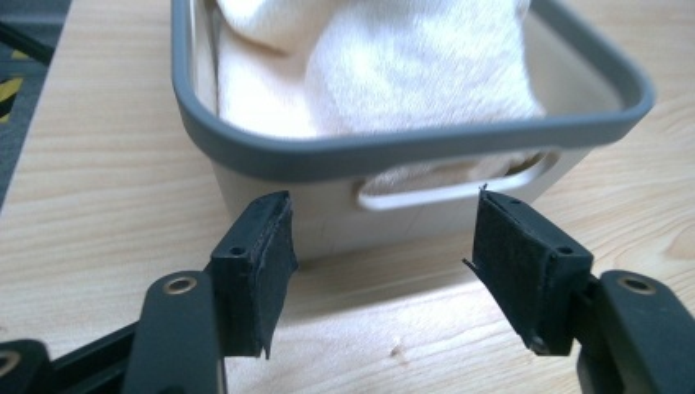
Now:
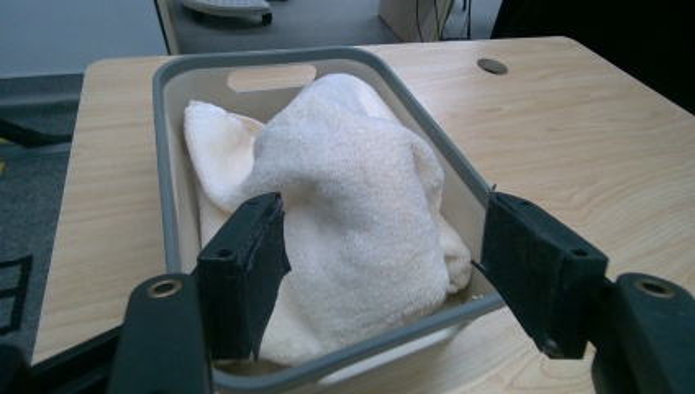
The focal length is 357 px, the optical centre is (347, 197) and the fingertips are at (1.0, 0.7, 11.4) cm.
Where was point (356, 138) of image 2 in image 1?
out of view
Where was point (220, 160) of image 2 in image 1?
out of view
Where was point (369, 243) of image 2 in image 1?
[442, 30]
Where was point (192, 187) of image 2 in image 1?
[209, 10]
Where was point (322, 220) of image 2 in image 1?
[375, 17]
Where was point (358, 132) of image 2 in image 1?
out of view
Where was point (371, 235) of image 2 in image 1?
[445, 20]
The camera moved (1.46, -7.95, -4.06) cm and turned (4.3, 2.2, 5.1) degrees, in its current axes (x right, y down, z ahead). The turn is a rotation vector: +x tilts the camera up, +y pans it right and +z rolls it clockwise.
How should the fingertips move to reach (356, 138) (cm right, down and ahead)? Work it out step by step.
Same point in image 1: out of view, so can't triangulate
Depth by eye ≈ 19.1 cm
Right of the camera = (x - centre x) · depth / focal length = (356 - 347) · 19.1 / 357 = 0.5 cm
Down from the camera = (y - centre y) · depth / focal length = (138 - 197) · 19.1 / 357 = -3.2 cm
From the fingertips = (right, down, depth) - fingertips = (0.5, -3.2, 19.1) - (1.0, 0.7, 11.4) = (-0.5, -3.9, 7.7) cm
Would closing now pinch that exact spot? no
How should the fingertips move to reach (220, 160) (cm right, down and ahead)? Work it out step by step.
Same point in image 1: out of view, so can't triangulate
Depth by eye ≈ 27.4 cm
Right of the camera = (x - centre x) · depth / focal length = (220 - 347) · 27.4 / 357 = -9.7 cm
Down from the camera = (y - centre y) · depth / focal length = (160 - 197) · 27.4 / 357 = -2.8 cm
From the fingertips = (right, down, depth) - fingertips = (-9.7, -2.8, 27.4) - (1.0, 0.7, 11.4) = (-10.7, -3.5, 16.0) cm
Would closing now pinch that exact spot? no
